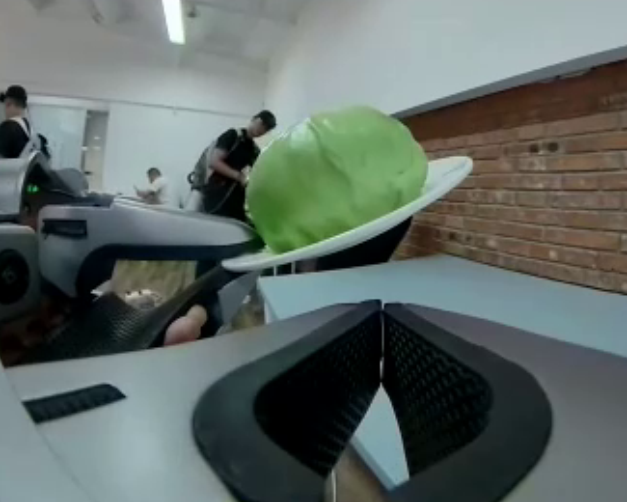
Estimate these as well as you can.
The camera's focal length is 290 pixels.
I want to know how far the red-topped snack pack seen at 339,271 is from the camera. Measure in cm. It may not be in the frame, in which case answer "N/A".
N/A
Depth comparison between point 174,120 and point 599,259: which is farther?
Point 174,120.
